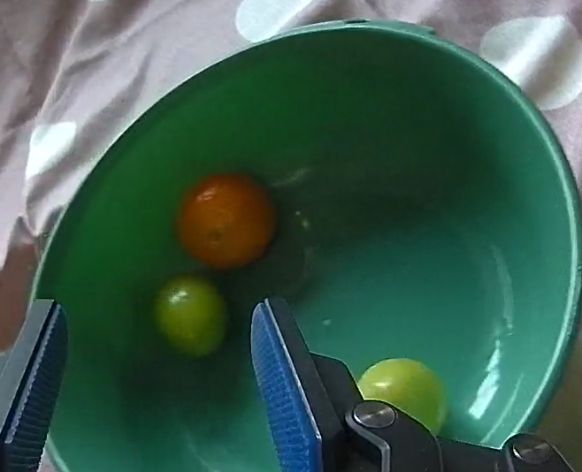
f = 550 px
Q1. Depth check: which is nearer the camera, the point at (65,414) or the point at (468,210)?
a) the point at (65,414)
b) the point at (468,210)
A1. a)

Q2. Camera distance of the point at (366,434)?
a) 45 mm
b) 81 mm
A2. b)

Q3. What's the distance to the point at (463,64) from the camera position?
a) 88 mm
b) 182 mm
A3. b)

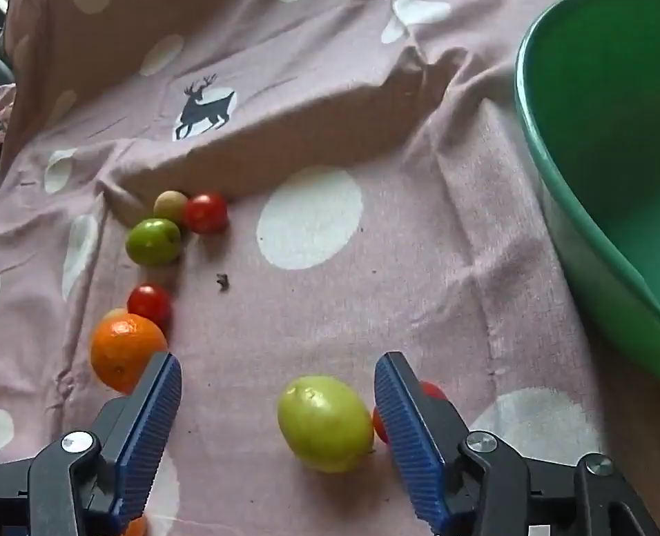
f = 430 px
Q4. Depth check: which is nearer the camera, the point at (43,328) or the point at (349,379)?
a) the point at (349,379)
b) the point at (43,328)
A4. a)

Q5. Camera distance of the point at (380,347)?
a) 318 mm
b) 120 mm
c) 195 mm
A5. c)

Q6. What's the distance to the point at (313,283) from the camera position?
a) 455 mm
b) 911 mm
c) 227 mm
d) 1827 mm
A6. c)

